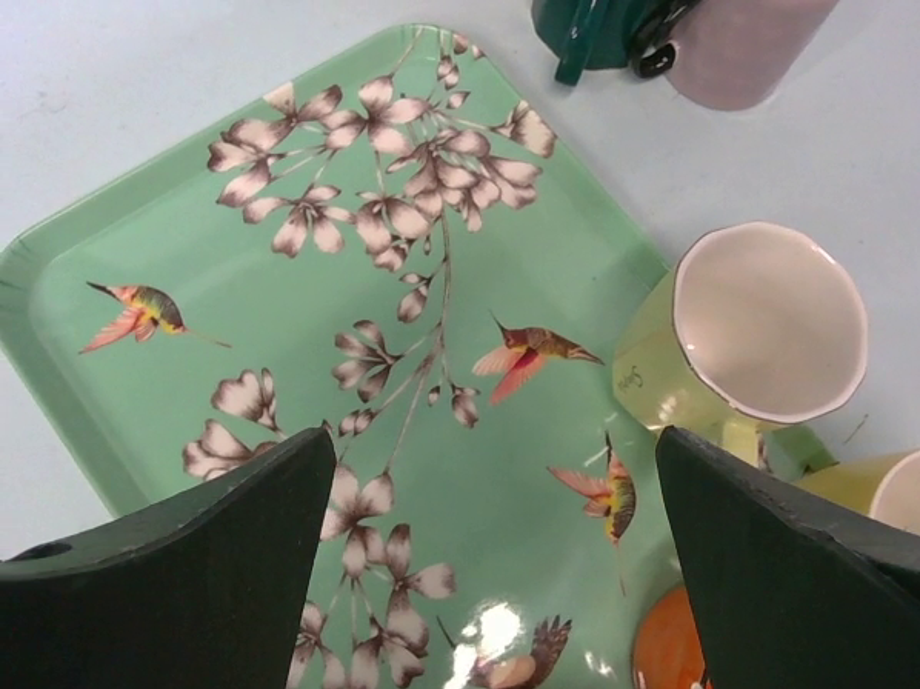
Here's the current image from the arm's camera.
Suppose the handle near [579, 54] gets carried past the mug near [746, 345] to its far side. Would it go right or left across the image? Right
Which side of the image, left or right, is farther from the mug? Left
